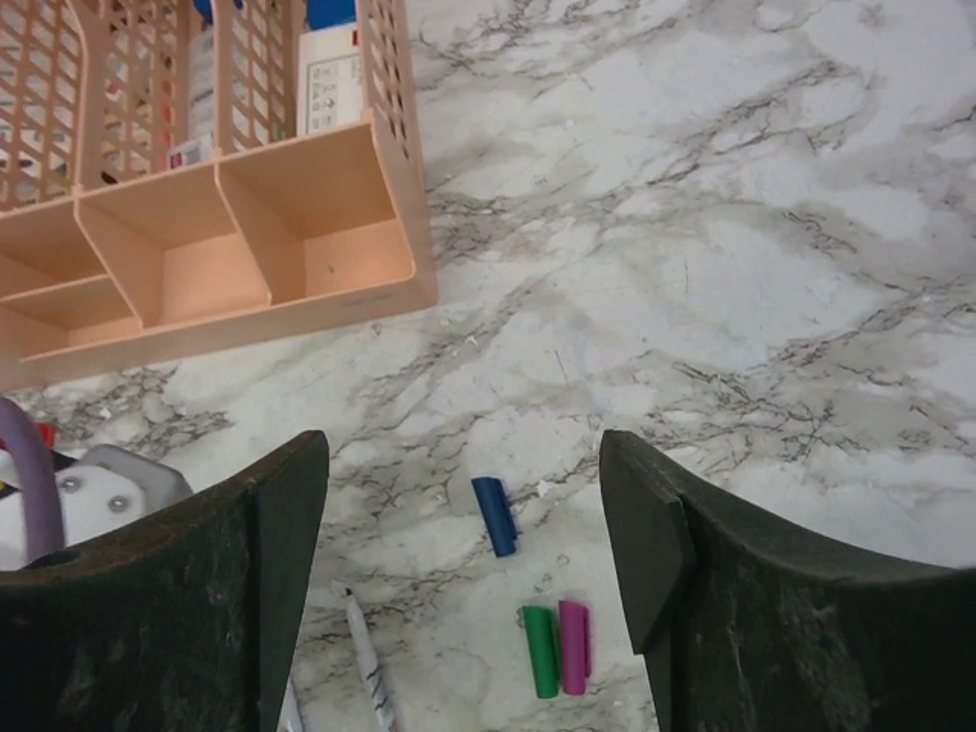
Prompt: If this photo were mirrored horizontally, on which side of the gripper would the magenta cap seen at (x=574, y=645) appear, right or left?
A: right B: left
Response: B

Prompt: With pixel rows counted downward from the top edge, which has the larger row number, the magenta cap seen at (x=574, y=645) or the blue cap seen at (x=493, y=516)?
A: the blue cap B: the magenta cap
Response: B

